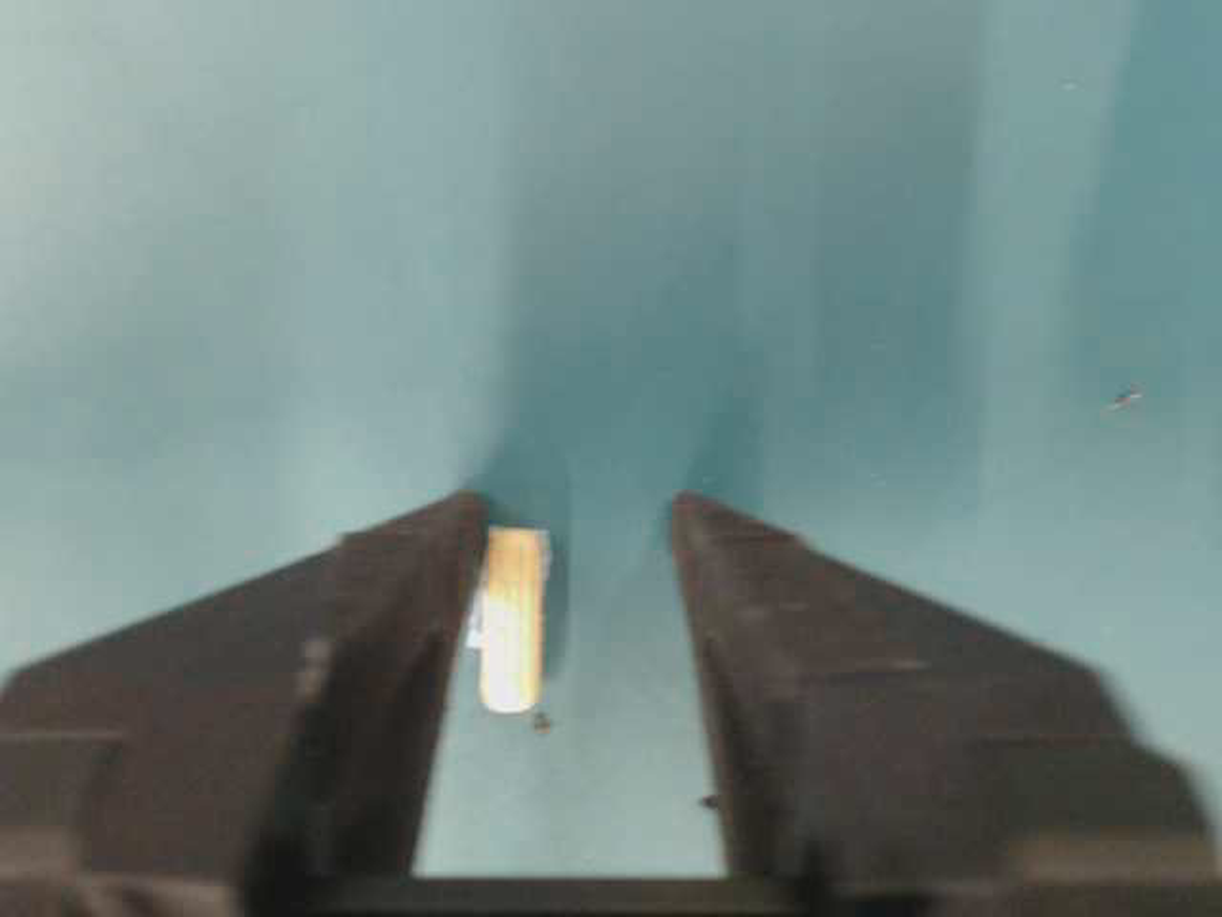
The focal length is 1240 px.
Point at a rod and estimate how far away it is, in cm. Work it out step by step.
Pixel: (512, 618)
Opposite edges: (506, 712), (515, 531)
Span in the image = sqrt((515 - 506)^2 + (712 - 531)^2) = 181 px
Physical span: about 2.3 cm
Distance from the camera = focal length * physical span / span in the image = 1240 * 2.3 / 181 = 15.8 cm
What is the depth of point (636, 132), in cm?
14.8
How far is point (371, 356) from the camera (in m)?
0.153
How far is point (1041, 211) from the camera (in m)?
0.150
